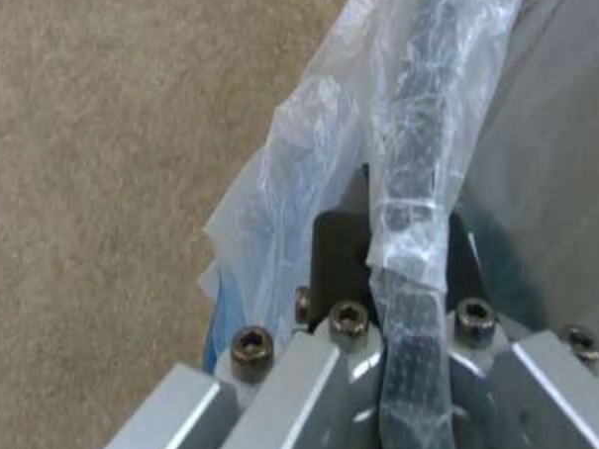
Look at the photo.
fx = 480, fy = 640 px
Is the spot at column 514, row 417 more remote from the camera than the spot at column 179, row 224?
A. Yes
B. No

B.

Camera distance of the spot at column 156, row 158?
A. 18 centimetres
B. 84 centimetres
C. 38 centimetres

C.

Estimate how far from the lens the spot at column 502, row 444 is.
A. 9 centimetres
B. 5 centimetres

A.

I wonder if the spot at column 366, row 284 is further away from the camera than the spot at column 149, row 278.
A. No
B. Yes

A.

